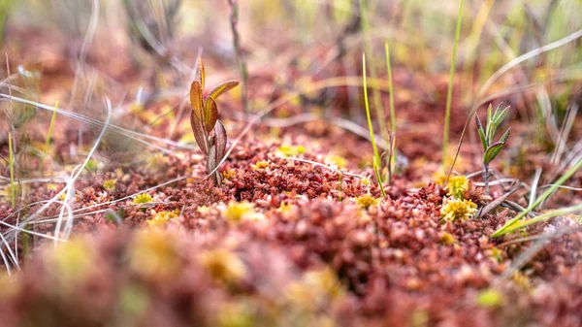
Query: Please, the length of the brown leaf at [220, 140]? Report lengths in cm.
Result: roughly 2 centimeters
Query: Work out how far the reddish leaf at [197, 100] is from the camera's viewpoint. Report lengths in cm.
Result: roughly 28 centimeters
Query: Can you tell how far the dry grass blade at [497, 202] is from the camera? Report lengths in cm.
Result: roughly 29 centimeters
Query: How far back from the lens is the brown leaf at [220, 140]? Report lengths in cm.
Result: roughly 29 centimeters
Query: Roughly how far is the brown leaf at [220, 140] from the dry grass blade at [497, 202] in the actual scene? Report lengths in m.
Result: roughly 0.14 meters
